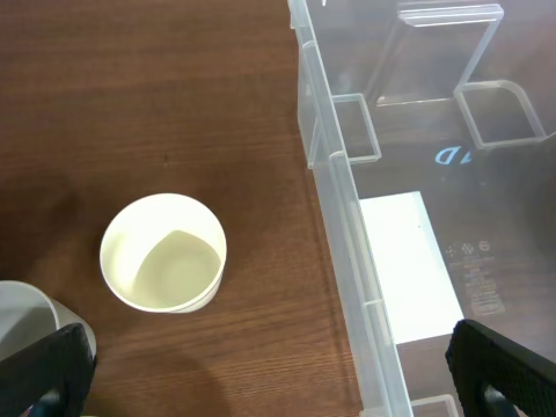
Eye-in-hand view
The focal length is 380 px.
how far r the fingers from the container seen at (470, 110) 38.1 centimetres
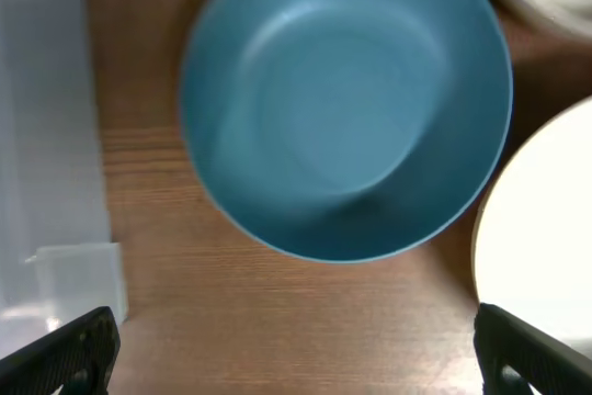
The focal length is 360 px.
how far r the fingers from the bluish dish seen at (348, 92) 20.5 centimetres
